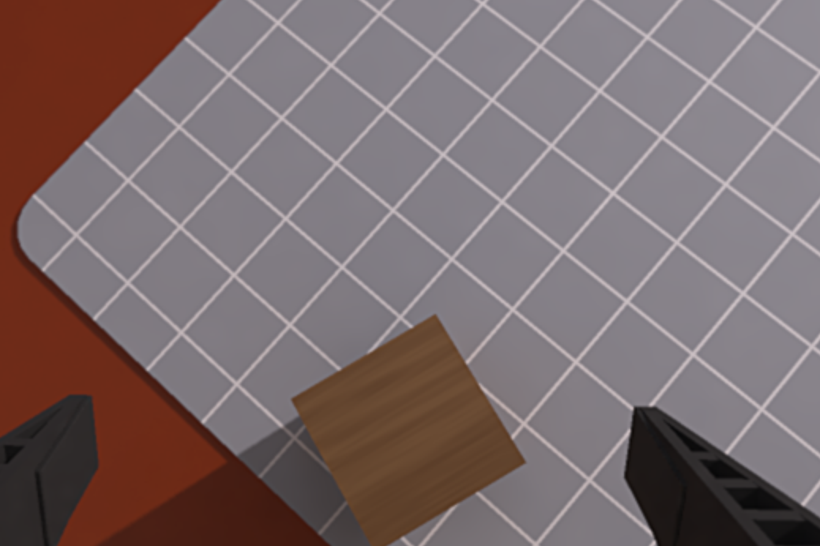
The horizontal offset in the image from the tool tip to the cube is 0.8 cm to the right.
Straight-line range from the fingertips to the spot at pixel [84, 73]: 12.6 cm.
The along-axis distance from the fingertips to the cube works out to 0.7 cm.
Only counting the approach direction, the spot at pixel [503, 109] is forward of the fingertip plane by 7.4 cm.
Only counting the approach direction, the spot at pixel [367, 104] is forward of the fingertip plane by 7.7 cm.
The TCP must translate sideways to align with the spot at pixel [503, 109], by 3.4 cm to the right.
